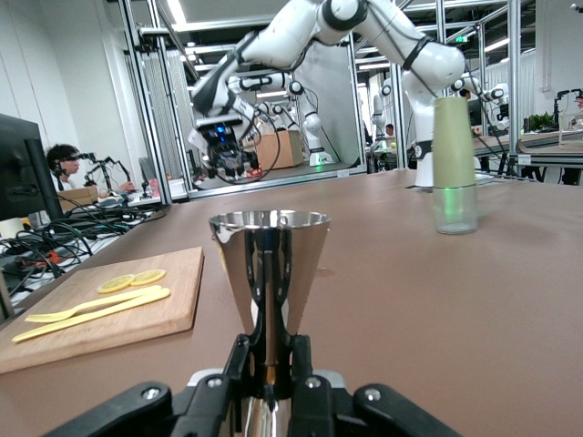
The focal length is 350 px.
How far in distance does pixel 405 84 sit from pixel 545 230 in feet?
2.195

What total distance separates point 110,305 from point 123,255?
394 millimetres

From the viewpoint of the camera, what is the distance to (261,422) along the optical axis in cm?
13.4

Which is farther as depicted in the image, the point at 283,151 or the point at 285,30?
the point at 283,151

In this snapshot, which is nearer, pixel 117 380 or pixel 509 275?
pixel 117 380

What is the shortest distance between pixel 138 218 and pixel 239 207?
44.9 cm

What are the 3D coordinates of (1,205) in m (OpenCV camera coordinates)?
(-0.829, -0.048, 0.990)

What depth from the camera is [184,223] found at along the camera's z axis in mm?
1127

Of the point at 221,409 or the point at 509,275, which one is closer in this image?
the point at 221,409

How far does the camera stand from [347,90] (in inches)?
95.41

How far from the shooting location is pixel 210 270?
2.011ft

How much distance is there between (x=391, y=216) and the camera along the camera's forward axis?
82.1 centimetres

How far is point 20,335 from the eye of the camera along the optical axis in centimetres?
40.7

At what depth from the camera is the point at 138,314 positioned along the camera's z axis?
16.84 inches

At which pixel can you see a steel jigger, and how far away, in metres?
[269, 259], 0.115 metres

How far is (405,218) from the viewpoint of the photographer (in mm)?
781

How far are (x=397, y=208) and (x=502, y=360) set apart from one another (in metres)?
0.632

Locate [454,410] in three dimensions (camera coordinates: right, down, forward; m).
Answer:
(0.109, 0.128, 0.239)

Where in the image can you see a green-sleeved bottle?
[453,164]
